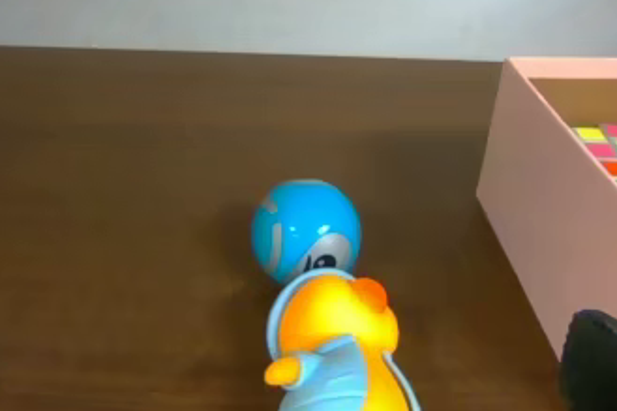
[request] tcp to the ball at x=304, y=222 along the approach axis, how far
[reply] 19.1 cm
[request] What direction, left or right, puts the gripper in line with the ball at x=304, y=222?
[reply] right
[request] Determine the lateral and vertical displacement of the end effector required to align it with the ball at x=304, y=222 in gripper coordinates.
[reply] 1.3 cm right; 10.9 cm down
